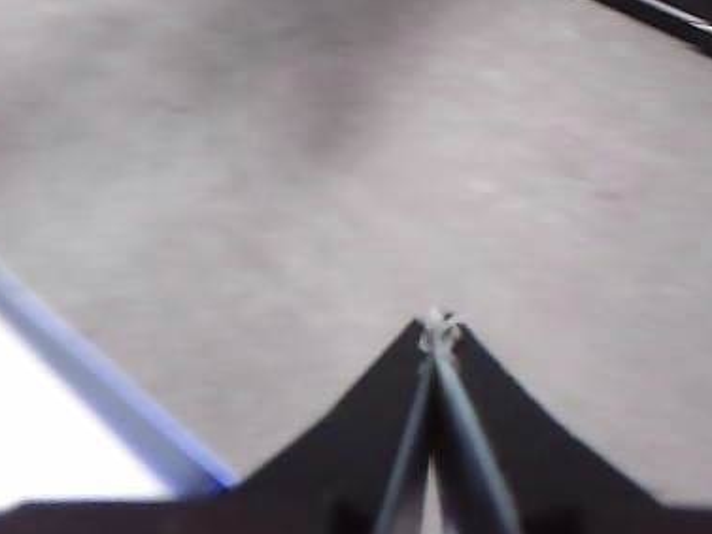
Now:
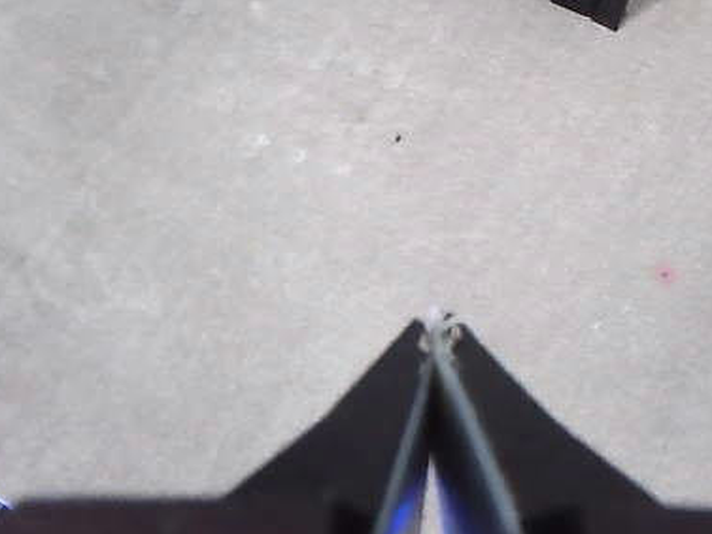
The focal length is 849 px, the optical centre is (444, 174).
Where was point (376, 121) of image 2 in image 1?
[592, 179]
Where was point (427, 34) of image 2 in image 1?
[645, 107]
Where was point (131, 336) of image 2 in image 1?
[357, 344]
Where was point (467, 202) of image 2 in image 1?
[672, 261]
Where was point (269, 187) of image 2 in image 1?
[489, 228]
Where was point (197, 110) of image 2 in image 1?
[433, 156]
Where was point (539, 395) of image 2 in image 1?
out of view
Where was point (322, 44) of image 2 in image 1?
[547, 108]
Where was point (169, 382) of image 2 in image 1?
hidden
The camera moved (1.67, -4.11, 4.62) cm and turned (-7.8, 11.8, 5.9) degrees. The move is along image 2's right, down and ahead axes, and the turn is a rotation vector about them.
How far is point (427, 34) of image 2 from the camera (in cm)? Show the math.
In image 1: (645, 107)
Lens distortion: small
Without the rotation = (645, 107) rotated by (7.8, -11.8, -5.9) degrees = (455, -20)
Shift in y = -20 - 34 = -54 px
Pixels from centre = -20 - 174 = -194 px
Depth = (focal length × move down - pixels from centre × move ahead) / shift = (849 × (-4.11) - (-194) × 4.62) / (-54) = (-3489.39 - (-896.28)) / (-54) = -2593.11 / (-54) = 48.0 cm
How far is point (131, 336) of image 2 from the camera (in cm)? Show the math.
In image 1: (357, 344)
Lens distortion: small
Without the rotation = (357, 344) rotated by (7.8, -11.8, -5.9) degrees = (190, 248)
Shift in y = 248 - 336 = -88 px
Pixels from centre = 248 - 174 = 74 px
Depth = (focal length × move down - pixels from centre × move ahead) / shift = (849 × (-4.11) - 74 × 4.62) / (-88) = (-3489.39 - 341.88) / (-88) = -3831.27 / (-88) = 43.5 cm
